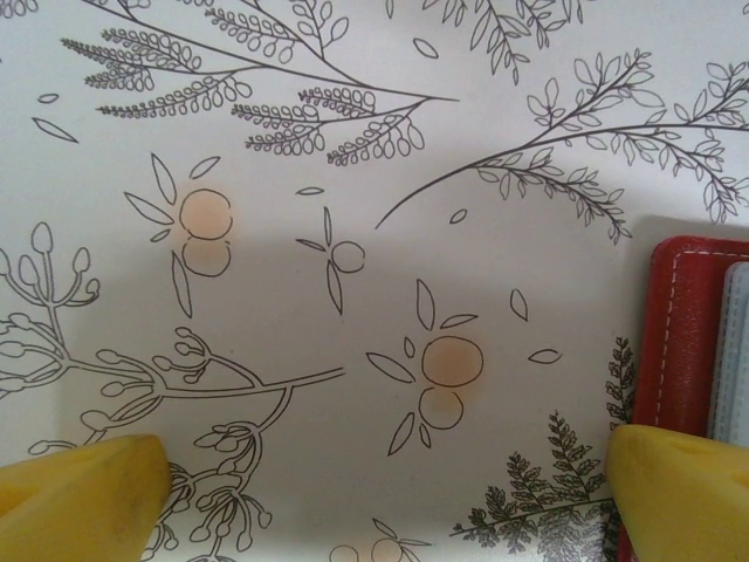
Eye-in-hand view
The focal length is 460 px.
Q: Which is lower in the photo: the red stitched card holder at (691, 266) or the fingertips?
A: the fingertips
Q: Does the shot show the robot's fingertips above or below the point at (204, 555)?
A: above
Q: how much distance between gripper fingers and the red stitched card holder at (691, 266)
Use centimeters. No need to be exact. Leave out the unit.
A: 7
